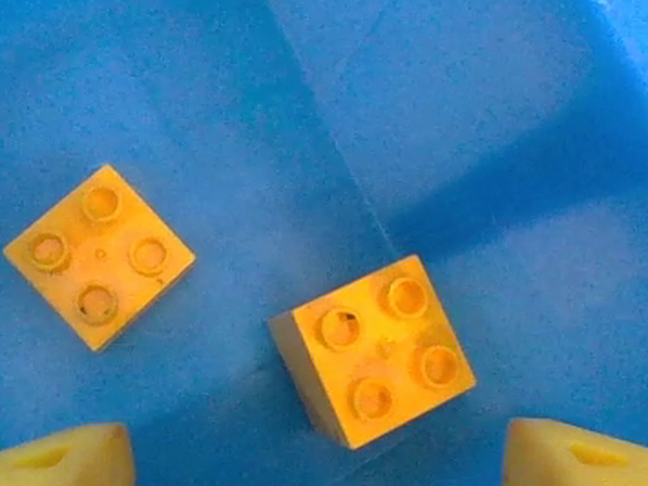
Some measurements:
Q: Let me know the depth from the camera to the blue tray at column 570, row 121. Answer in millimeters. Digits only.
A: 114
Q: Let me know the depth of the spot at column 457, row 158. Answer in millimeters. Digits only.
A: 150
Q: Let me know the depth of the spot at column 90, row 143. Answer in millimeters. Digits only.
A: 188
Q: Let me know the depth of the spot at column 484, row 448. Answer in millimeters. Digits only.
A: 170
